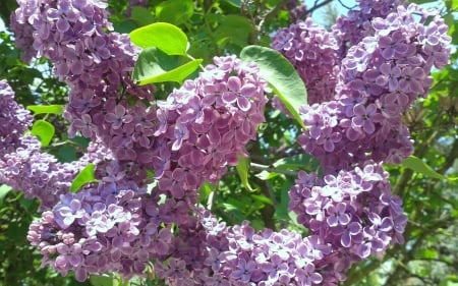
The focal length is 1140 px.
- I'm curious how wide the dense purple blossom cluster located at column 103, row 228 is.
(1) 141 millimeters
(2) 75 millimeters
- 2
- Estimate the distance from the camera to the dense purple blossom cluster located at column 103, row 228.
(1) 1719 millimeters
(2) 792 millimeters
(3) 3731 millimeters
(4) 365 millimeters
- 2
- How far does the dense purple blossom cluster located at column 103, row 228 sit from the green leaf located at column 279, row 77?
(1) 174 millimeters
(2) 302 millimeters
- 1
